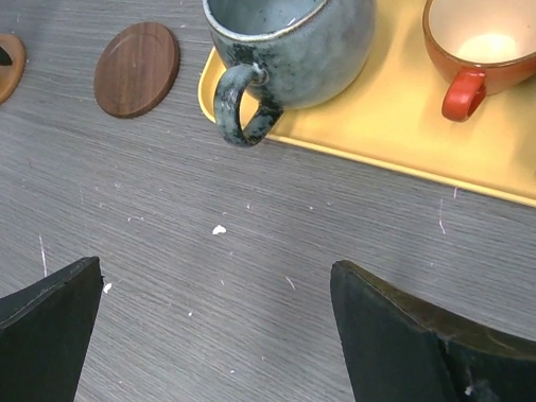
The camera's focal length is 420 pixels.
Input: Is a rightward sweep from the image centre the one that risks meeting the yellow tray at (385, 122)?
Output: yes
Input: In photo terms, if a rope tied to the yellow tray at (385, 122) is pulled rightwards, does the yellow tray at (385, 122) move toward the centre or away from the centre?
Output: away from the centre
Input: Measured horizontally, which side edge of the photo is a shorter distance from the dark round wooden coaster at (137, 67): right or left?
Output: left
